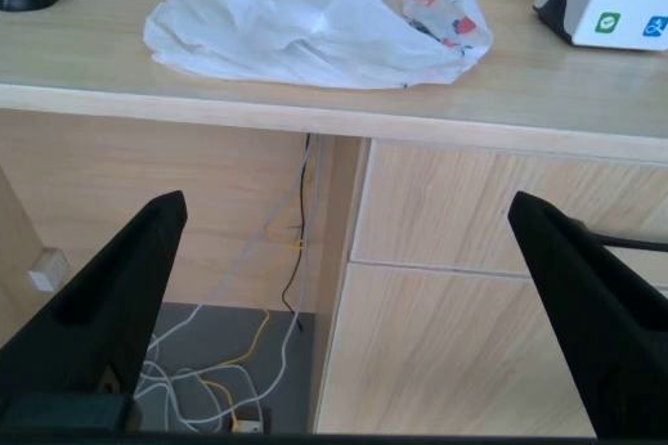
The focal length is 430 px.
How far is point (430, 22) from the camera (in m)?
0.389
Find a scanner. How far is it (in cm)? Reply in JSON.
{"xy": [617, 12], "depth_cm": 39.6}
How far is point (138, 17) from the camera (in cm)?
41.4
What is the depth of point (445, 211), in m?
0.348
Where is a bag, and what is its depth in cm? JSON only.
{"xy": [321, 34], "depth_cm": 24.6}
